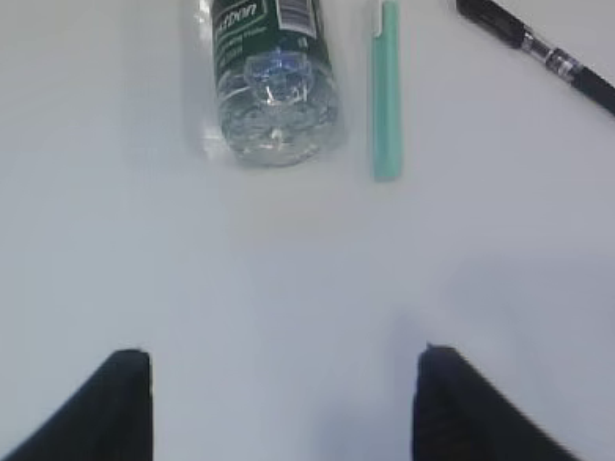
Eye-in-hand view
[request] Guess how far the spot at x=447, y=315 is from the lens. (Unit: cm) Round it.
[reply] 37 cm
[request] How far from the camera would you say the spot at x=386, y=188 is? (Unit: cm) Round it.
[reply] 40 cm
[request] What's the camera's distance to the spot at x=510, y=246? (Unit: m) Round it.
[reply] 0.39 m
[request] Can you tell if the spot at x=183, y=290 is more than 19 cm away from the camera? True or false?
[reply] true
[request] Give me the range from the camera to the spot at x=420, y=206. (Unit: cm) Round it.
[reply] 40 cm
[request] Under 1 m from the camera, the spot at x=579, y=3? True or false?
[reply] true
